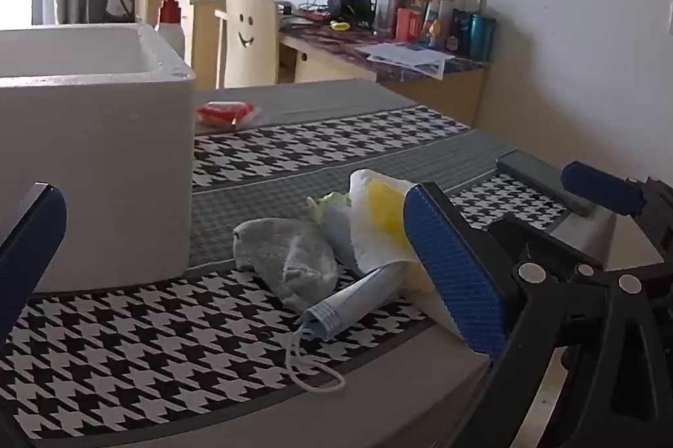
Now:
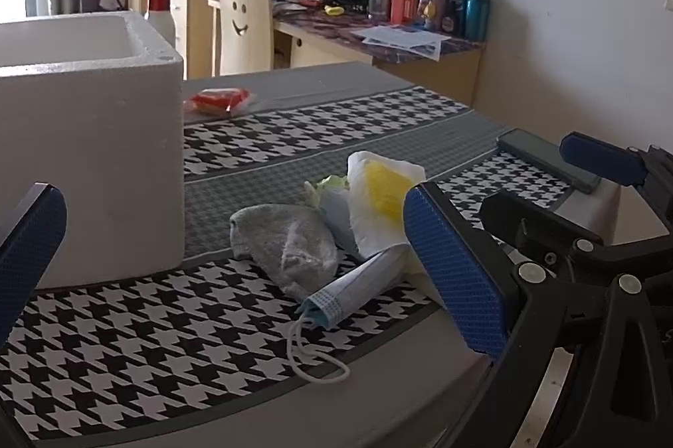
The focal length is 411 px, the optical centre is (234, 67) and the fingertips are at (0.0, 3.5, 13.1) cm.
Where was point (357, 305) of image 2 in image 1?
[355, 318]
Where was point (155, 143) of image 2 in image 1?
[166, 157]
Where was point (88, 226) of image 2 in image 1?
[93, 232]
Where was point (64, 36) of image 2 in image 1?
[78, 47]
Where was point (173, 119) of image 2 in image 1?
[184, 135]
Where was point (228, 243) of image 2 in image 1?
[231, 254]
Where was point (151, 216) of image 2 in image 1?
[159, 226]
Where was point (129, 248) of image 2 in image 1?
[134, 256]
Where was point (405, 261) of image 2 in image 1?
[403, 277]
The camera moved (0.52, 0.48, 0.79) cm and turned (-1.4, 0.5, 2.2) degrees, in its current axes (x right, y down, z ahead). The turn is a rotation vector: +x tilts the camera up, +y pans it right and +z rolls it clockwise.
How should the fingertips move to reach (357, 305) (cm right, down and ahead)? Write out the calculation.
In image 1: (355, 318)
Lens distortion: too large to triangulate
Depth ~ 21.3 cm
Right of the camera ~ 7.6 cm
Down from the camera ~ 14.6 cm
Offset = (right, down, depth) - fingertips = (7.6, 14.6, 21.3) - (0.0, 3.5, 13.1) = (7.6, 11.1, 8.2) cm
Would closing now pinch that exact spot? no
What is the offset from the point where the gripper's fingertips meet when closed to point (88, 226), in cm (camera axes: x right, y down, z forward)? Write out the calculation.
In image 1: (93, 232)
Lens distortion: too large to triangulate
Depth ~ 23.1 cm
Right of the camera ~ -9.1 cm
Down from the camera ~ 9.9 cm
Offset = (right, down, depth) - fingertips = (-9.1, 9.9, 23.1) - (0.0, 3.5, 13.1) = (-9.1, 6.4, 10.0) cm
Would closing now pinch that exact spot? no
